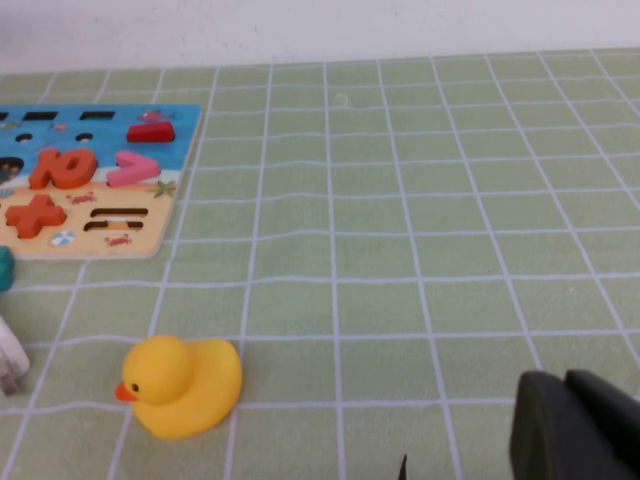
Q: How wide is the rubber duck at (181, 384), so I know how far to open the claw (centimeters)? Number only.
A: 5.7
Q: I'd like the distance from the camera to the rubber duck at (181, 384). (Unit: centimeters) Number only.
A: 27.9
